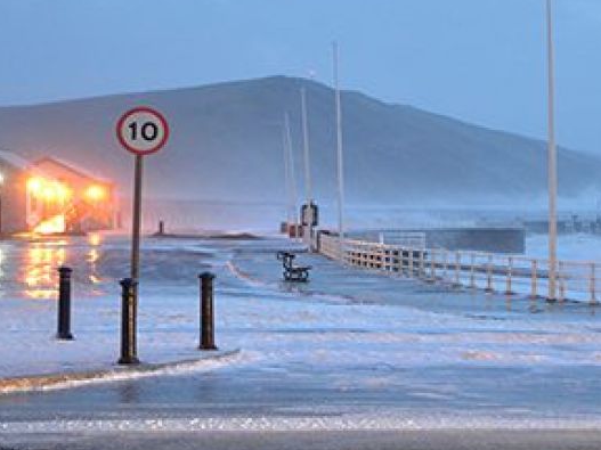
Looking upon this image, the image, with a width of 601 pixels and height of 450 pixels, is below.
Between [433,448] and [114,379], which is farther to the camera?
[114,379]

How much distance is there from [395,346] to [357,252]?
111ft

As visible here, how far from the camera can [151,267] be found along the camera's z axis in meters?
47.1

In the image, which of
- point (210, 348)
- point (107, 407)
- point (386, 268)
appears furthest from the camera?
point (386, 268)

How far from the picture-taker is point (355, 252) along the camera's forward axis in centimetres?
5524

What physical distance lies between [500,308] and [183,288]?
8.16 metres

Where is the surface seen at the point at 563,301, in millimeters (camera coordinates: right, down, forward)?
(6028, 1749, 33595)

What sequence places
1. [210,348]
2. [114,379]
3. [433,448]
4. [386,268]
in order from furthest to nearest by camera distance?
[386,268] → [210,348] → [114,379] → [433,448]

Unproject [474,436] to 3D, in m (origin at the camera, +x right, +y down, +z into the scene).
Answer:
(1.39, 1.69, 11.73)

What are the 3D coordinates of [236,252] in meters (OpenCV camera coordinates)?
(-2.77, 1.19, 63.89)

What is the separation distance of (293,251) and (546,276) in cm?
1776

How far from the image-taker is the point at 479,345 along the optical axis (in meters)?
21.2

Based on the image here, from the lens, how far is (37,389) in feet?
49.7

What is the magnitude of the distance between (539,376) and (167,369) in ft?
14.2

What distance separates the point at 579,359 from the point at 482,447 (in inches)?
340

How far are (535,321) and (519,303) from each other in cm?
623

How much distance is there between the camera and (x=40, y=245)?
66407 millimetres

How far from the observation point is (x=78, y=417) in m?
12.8

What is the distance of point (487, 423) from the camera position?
12.6m

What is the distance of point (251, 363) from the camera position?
18.1 m

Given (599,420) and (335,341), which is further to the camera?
(335,341)

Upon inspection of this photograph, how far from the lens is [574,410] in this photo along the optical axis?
13.7m

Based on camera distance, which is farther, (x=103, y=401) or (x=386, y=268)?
(x=386, y=268)
